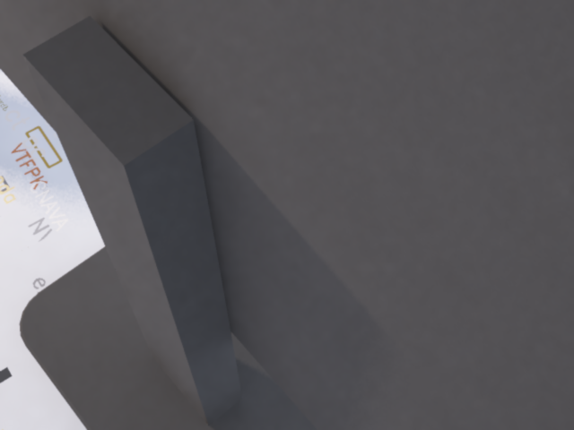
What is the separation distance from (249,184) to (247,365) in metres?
0.26

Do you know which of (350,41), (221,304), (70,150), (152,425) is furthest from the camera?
(152,425)

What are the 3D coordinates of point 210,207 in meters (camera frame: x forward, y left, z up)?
(0.287, 0.027, 0.003)

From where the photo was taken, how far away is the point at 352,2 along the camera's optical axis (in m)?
0.14

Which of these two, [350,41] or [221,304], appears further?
[221,304]

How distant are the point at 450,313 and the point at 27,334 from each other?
372 millimetres

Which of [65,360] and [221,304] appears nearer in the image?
[221,304]

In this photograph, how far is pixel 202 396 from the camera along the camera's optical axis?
42.0 cm

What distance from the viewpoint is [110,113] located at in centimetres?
24.0

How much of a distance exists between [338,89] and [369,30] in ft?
0.07

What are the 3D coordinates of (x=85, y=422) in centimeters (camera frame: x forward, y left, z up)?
(46.6, 11.6, -12.0)

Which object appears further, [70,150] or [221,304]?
[221,304]

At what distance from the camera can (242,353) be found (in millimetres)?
486

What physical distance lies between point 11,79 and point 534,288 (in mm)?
389

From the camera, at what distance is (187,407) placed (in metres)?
0.47

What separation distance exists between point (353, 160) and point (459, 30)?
57 millimetres

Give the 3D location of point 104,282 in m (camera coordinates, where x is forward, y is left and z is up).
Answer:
(0.510, 0.115, -0.043)

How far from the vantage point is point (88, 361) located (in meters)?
0.48

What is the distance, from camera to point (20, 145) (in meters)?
0.58

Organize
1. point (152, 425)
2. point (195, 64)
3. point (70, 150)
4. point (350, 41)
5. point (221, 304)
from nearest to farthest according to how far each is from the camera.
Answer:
point (350, 41) < point (195, 64) < point (70, 150) < point (221, 304) < point (152, 425)

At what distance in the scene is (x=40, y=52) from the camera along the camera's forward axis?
0.25 meters

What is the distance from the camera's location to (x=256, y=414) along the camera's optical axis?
1.534ft

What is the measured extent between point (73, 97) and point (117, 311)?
0.909 ft
